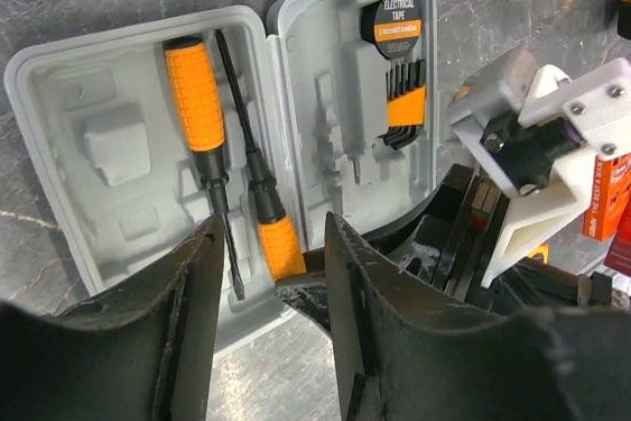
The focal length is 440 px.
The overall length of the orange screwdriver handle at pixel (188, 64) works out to six centimetres.
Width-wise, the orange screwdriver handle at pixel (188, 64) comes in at two centimetres.
